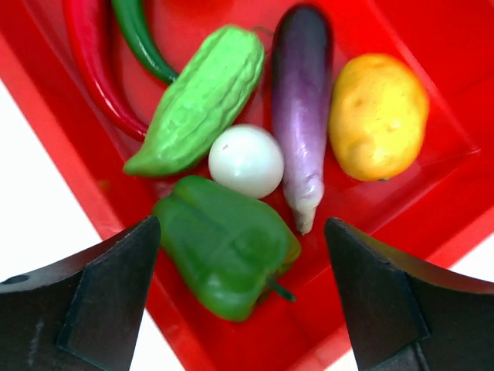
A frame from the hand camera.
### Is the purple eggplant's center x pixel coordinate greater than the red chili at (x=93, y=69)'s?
Yes

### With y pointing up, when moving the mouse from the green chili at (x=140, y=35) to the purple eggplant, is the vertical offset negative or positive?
Negative

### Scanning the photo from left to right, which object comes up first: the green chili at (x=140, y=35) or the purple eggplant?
The green chili

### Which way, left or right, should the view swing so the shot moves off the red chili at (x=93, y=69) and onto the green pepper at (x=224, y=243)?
Right

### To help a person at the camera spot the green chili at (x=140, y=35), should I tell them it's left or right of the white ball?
Left

